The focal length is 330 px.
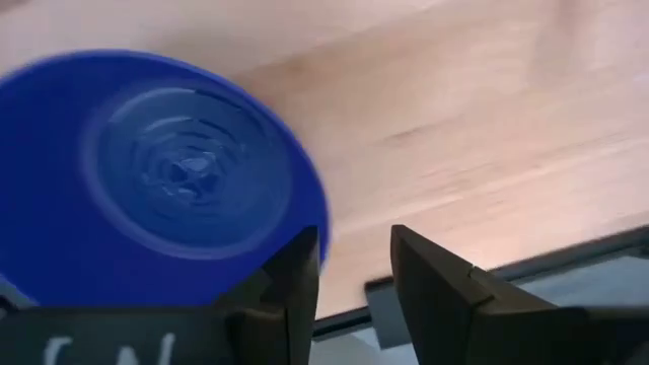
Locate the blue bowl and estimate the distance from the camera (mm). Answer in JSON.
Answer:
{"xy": [152, 177], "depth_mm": 150}

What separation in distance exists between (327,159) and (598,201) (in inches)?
6.29

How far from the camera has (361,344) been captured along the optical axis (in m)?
0.225

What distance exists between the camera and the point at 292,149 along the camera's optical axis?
151 mm

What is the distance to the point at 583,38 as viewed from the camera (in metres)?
0.139

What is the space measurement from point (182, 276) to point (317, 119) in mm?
98

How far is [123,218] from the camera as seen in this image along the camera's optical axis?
0.489 feet

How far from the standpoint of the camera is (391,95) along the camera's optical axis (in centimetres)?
14.4

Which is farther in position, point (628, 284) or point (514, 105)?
point (628, 284)

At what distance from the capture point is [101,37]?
122mm

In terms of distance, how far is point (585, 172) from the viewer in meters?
0.175

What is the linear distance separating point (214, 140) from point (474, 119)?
12.0 centimetres

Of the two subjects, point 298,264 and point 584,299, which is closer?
point 298,264

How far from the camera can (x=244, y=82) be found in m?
0.136

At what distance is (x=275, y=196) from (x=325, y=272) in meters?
0.060

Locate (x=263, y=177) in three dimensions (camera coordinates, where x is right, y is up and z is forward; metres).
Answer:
(-0.031, 0.004, 0.158)

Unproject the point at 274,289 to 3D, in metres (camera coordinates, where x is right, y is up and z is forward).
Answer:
(-0.010, -0.020, 0.065)

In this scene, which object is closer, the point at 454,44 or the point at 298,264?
the point at 298,264
